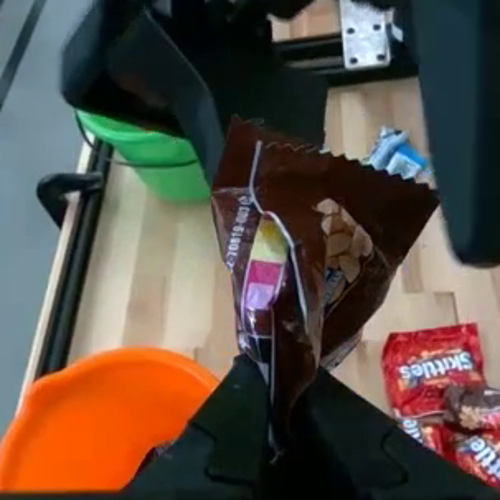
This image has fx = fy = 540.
> Which direction should the dark brown candy bar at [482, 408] be pushed, toward the camera or away from the camera, so it ends up the same distance from the lens as the brown packet at [320, 218]?
toward the camera
> In a y-up frame laid over the photo, is the y component of the offset vector from the dark brown candy bar toward the brown packet at [320, 218] positive or negative?
positive
> In a swap of the dark brown candy bar and the brown packet at [320, 218], is the dark brown candy bar's trip across the image toward the right or left?
left
> From the camera's view, which side of the brown packet at [320, 218] faces away from the dark brown candy bar, left or right, so a sideways reach there won't hit the dark brown candy bar?
left
> Rotating the image by a half turn, which half holds the red packet at [431, 357], left or right?
left
> A hand reaching in from which edge of the photo is more likely to knock the red packet at [431, 357], right or left?
right
